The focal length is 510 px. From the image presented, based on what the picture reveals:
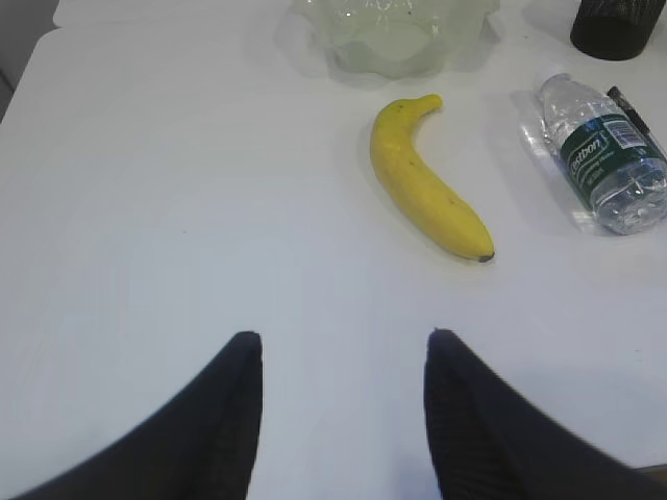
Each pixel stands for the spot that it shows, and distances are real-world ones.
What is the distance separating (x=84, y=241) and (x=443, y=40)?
425 millimetres

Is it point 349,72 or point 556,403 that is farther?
point 349,72

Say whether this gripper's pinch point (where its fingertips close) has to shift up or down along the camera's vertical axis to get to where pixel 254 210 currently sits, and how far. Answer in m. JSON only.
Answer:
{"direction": "up", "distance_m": 0.051}

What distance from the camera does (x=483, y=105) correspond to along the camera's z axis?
519 mm

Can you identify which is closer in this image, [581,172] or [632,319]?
[632,319]

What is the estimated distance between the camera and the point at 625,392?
0.337m

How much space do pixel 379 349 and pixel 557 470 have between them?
0.974 ft

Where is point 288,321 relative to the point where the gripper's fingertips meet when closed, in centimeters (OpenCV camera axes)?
(-3.6, 3.3, 25.6)

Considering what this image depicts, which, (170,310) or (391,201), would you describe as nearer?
(170,310)

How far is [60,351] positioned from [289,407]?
171 mm

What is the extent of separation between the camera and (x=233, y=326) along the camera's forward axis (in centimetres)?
37.6

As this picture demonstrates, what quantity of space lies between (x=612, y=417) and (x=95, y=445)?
0.328 meters

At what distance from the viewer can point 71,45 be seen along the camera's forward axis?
61.4cm

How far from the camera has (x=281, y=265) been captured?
40.8 centimetres

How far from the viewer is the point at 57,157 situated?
49.4 cm

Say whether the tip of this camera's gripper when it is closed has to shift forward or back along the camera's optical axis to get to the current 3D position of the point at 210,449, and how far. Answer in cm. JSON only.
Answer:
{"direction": "back", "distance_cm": 4.2}

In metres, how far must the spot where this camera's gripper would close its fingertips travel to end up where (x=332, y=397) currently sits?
0.234

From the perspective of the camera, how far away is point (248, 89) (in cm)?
55.0

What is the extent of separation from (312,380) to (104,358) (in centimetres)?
14.8

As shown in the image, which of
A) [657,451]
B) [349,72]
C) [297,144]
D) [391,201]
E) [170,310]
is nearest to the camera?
[657,451]

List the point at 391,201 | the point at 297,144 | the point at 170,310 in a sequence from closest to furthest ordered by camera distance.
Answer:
1. the point at 170,310
2. the point at 391,201
3. the point at 297,144

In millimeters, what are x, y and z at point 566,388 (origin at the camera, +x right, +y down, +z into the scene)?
(153, 101, 340)

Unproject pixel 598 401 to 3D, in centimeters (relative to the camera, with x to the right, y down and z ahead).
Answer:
(17.1, 10.8, 33.3)

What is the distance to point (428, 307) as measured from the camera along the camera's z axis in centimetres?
37.9

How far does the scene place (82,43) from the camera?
2.021 ft

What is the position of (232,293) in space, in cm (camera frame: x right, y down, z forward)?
(-7.7, 4.6, 39.4)

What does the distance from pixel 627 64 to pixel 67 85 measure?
1.983ft
